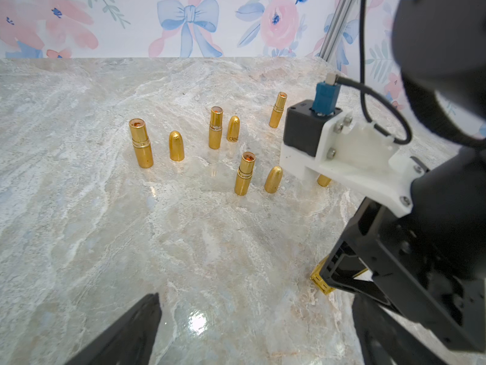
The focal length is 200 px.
- vertical aim offset for the gold tube located at (x=142, y=146), gripper frame: 1.6 centimeters up
- the gold tube located at (x=142, y=146) lateral side relative to the gripper: left
- approach-axis distance from the gripper tips to the gold tube located at (x=142, y=146): 17.6 centimeters
